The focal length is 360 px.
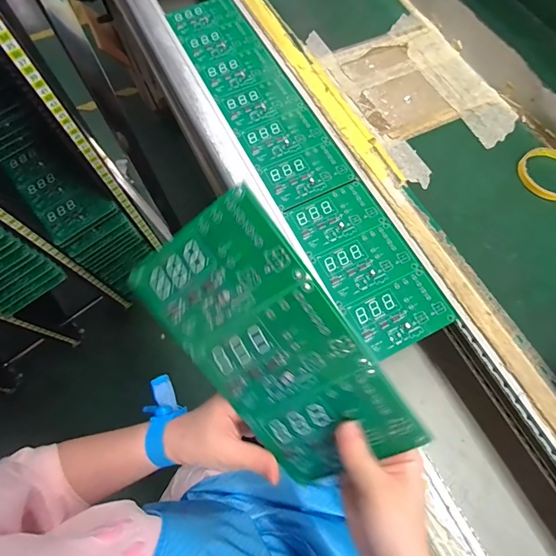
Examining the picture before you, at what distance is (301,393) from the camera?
0.278 metres

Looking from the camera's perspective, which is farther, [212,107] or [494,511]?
[212,107]

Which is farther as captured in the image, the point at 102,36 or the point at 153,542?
the point at 102,36

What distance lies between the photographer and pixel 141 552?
0.847ft

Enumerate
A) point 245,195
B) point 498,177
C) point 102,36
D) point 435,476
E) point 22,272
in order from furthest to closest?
point 102,36 > point 22,272 > point 498,177 > point 435,476 > point 245,195

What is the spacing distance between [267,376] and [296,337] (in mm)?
43

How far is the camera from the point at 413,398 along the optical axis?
0.499 metres

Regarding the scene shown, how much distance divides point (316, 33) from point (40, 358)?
3.355 feet

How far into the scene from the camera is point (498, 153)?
1.717 feet

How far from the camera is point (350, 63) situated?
23.08 inches

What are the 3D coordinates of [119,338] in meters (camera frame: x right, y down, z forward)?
(-0.477, 0.182, 1.088)

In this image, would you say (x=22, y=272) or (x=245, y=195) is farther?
(x=22, y=272)

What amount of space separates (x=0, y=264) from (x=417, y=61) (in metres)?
0.756

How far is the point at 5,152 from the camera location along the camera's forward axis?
26.91 inches

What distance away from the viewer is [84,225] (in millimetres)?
654

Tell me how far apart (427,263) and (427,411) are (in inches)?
7.95

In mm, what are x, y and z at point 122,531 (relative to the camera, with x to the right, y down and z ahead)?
(-116, 189, 270)

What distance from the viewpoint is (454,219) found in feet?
1.584

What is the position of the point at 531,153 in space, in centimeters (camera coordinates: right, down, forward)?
(36.3, -17.7, 51.6)

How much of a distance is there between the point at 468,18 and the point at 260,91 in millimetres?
347

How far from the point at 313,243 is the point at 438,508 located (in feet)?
1.043

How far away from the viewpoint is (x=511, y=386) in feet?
1.326

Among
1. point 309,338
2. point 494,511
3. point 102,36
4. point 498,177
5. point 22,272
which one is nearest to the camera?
point 309,338
